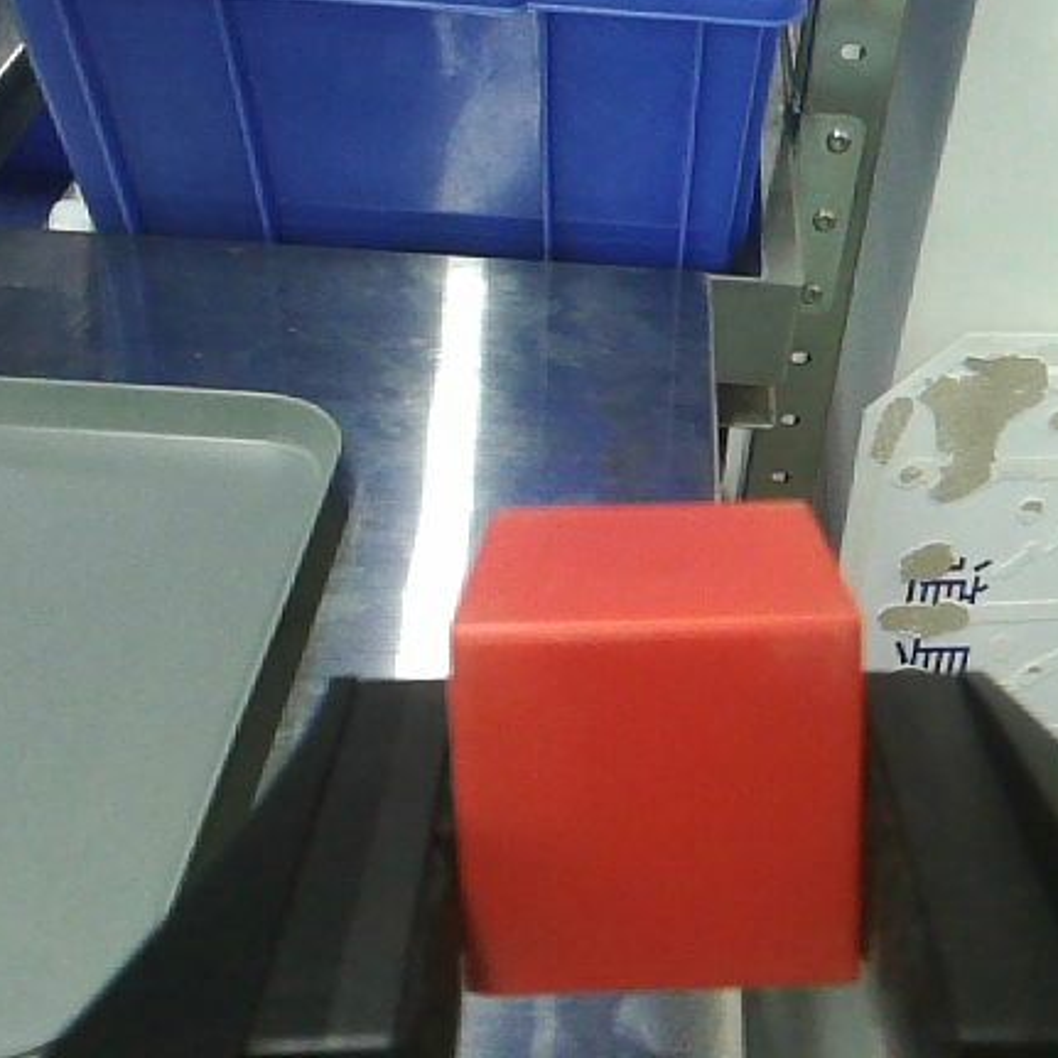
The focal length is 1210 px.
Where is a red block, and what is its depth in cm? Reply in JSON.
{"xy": [659, 688], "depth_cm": 9.4}
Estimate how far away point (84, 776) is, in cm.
32.4
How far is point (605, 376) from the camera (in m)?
0.502
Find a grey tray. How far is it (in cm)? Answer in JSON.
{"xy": [84, 543], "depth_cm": 39.3}
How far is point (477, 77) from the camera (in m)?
0.527
